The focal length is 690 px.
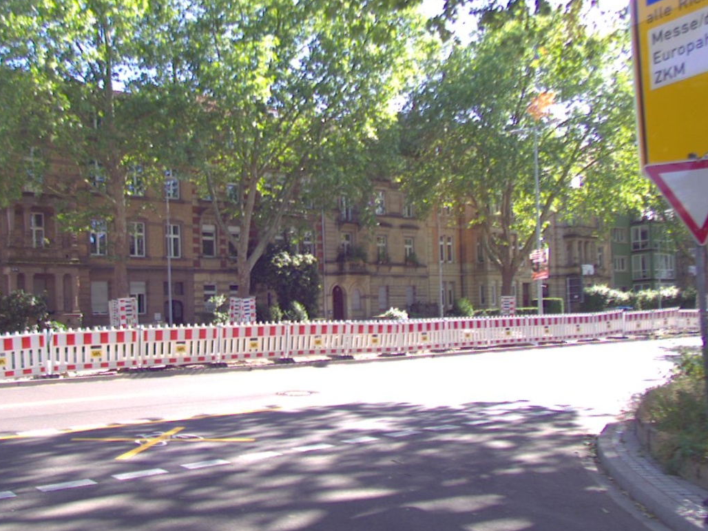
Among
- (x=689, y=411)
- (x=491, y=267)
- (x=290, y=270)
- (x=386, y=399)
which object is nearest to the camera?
(x=689, y=411)

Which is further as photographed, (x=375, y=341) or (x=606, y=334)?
(x=606, y=334)

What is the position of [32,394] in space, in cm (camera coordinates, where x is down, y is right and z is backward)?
(247, -632, -1268)

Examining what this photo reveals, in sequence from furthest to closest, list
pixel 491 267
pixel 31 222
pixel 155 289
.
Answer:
pixel 491 267, pixel 155 289, pixel 31 222

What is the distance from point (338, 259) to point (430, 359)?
97.3 ft

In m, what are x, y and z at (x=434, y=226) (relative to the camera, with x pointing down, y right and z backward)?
(-3.11, 6.48, -59.82)

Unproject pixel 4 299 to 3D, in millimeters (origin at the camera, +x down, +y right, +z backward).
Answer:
(1686, -18528, -34161)

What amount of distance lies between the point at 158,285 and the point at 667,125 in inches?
1448

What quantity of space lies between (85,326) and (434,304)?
101ft

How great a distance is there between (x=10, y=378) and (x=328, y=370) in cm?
829

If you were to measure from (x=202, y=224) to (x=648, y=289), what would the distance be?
54.8 m

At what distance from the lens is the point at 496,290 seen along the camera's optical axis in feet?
203

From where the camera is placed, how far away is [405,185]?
52931 millimetres

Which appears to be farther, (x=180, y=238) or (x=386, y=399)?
(x=180, y=238)

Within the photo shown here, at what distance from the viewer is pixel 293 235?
43.1m

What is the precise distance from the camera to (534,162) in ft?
150

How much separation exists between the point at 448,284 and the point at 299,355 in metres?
42.7

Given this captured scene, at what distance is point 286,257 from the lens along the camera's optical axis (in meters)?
46.4

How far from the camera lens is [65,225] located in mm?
31786

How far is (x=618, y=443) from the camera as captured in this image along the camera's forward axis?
25.4ft

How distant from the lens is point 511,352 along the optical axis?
2500cm

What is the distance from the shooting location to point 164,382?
1525 cm

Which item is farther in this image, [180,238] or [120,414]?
[180,238]
